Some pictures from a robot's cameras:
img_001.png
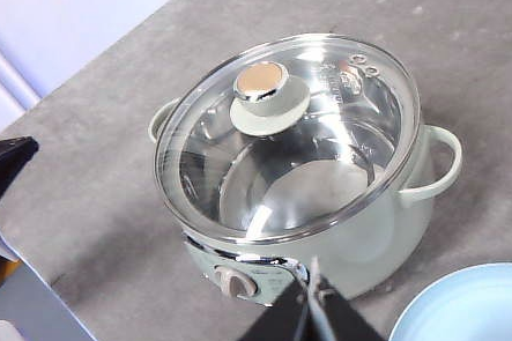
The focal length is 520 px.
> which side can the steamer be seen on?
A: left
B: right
B
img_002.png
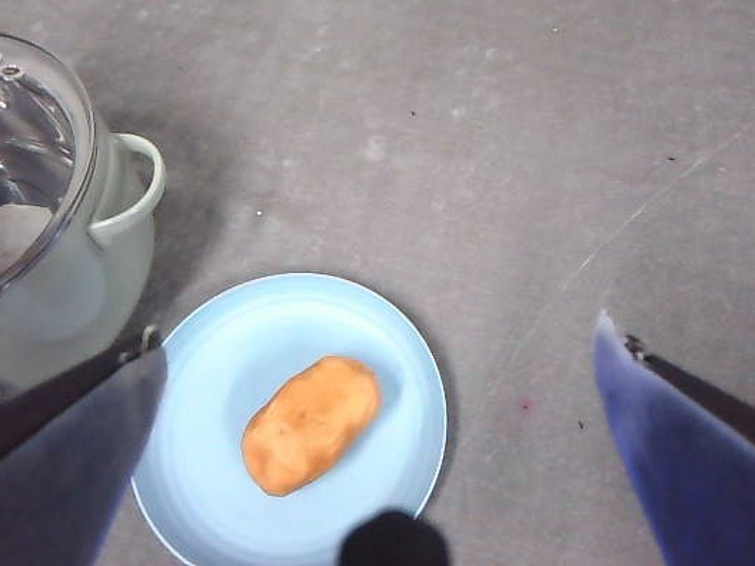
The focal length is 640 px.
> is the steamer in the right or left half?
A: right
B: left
B
